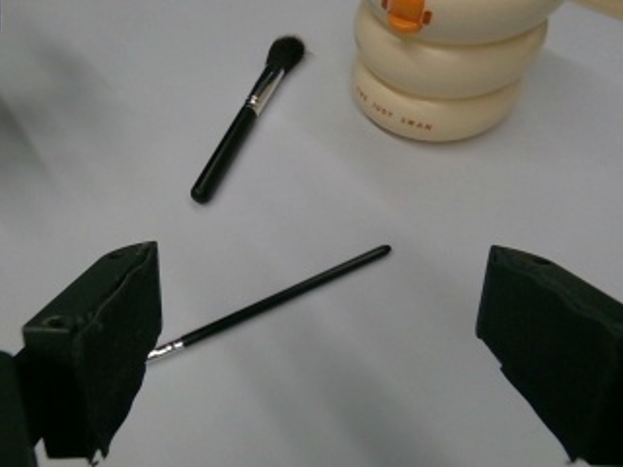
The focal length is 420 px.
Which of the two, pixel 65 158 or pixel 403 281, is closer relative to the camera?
pixel 403 281

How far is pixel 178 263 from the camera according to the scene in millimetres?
227

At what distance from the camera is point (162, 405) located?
0.188m

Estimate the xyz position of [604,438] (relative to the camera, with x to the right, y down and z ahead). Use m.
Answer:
(0.046, 0.033, 0.071)

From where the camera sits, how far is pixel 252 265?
0.737 feet

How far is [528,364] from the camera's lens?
0.085 m

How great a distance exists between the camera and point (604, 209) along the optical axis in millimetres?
236

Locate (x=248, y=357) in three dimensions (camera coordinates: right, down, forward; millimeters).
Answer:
(-30, 59, 199)

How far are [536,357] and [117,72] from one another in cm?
33.8

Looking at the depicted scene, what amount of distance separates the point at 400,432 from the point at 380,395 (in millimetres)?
16

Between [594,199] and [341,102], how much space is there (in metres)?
0.157

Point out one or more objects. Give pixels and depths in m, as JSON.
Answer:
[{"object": "spoolie", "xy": [285, 296], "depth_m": 0.212}, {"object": "holder", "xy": [448, 78], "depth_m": 0.218}]

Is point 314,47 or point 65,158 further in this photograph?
point 314,47

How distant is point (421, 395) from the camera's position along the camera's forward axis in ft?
0.617

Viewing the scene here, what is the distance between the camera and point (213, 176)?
0.247m

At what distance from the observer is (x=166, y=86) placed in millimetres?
306

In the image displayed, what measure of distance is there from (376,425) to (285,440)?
0.130 ft

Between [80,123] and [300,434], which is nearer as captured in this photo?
[300,434]
